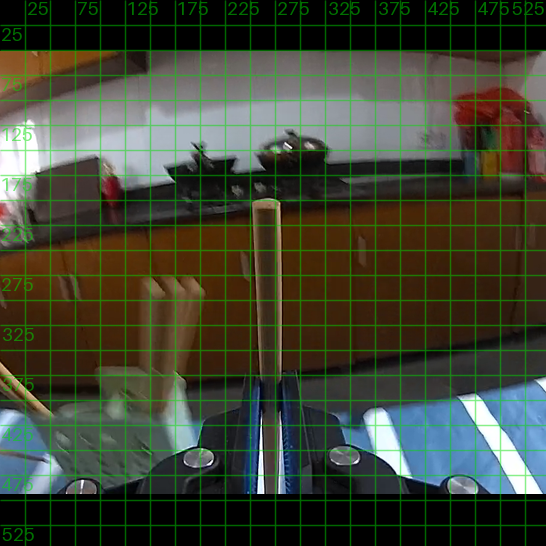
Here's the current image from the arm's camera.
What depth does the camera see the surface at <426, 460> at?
35 cm
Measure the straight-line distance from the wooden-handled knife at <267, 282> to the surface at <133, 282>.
145 cm
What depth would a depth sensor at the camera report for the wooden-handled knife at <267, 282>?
10 cm
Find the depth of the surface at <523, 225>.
142 cm
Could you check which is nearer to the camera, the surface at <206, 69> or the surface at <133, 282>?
The surface at <133, 282>
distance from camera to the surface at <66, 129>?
178 cm
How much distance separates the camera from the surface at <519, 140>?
149 cm
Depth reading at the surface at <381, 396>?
141 cm
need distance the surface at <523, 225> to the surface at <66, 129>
236 cm
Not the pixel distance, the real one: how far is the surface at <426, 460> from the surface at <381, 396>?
114 cm
